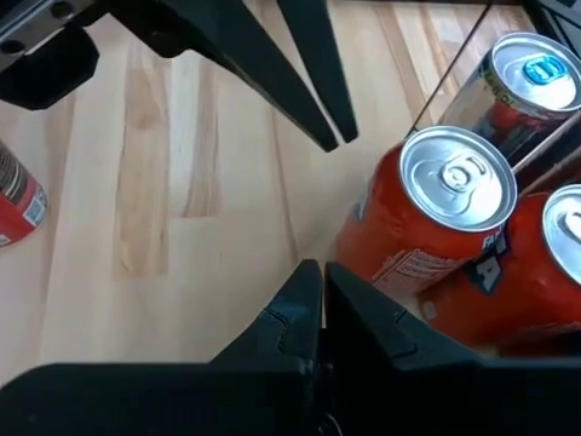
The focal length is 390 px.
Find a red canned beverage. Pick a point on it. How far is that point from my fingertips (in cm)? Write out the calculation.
Where the fingertips would meet: pixel (328, 283), depth: about 10.9 cm
Red canned beverage: pixel (564, 276), depth: about 16.1 cm
Forward = object depth - fingertip depth = 16.1 - 10.9 = 5.2 cm
Right of the fingertips: about 10.3 cm
Down from the fingertips: about 0.6 cm
Total distance = sqrt(forward^2 + right^2 + down^2) = sqrt(5.2^2 + 10.3^2 + 0.6^2) = 11.6 cm
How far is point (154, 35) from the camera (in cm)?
12.5
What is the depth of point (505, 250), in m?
0.181
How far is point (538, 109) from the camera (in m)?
0.185
